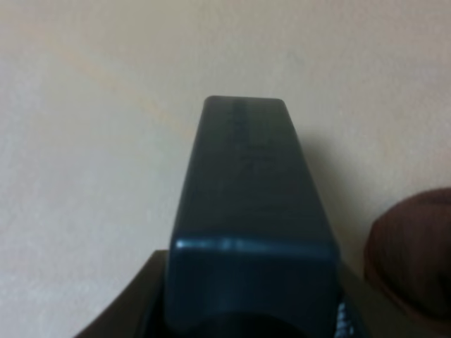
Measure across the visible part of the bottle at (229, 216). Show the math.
Actual size ≈ 3.3 cm
Opposite edges: (177, 215), (326, 219)
Size in the image = sqrt((326 - 177)^2 + (219 - 215)^2) = 149 px
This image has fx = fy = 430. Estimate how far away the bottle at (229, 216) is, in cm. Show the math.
Distance = focal length * actual size / size in the image = 430 * 3.3 / 149 = 9.5 cm
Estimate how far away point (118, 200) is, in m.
0.25
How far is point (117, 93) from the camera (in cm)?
24.0
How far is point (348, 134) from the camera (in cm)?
22.7
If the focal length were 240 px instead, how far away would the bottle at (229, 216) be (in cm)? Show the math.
Distance = focal length * actual size / size in the image = 240 * 3.3 / 149 = 5.3 cm
